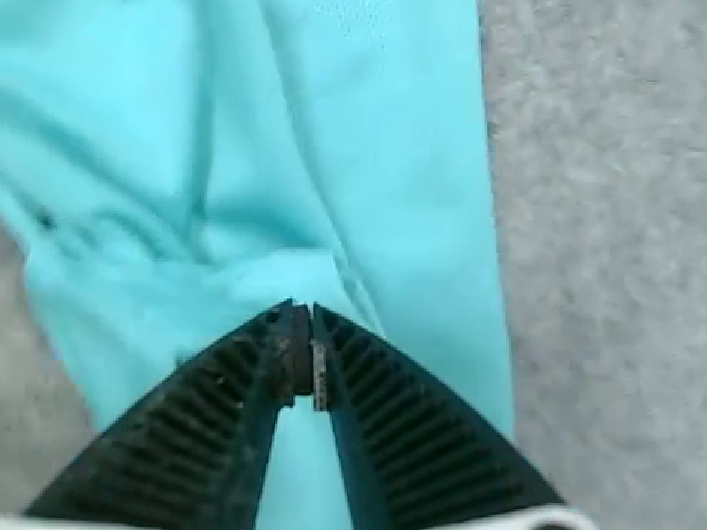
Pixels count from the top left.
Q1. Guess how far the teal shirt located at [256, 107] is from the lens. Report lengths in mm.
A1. 154

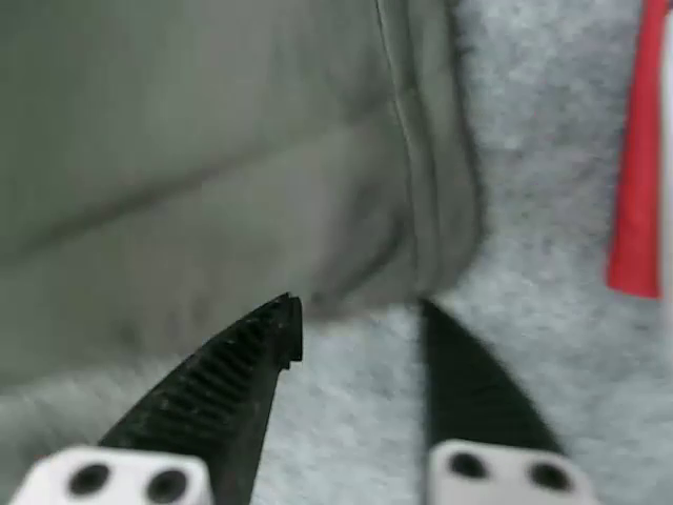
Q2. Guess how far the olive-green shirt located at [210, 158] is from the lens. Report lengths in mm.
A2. 151

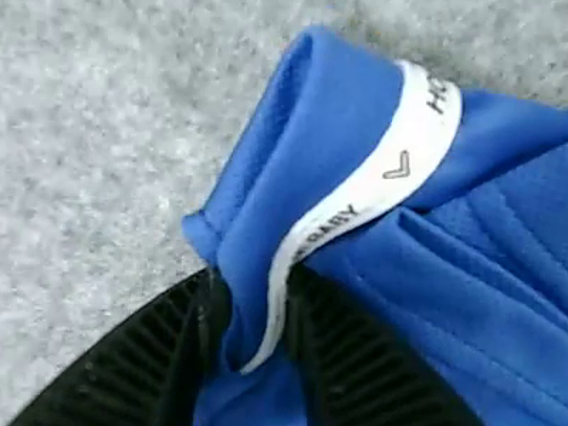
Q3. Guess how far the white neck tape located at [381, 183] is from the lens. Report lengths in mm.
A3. 128

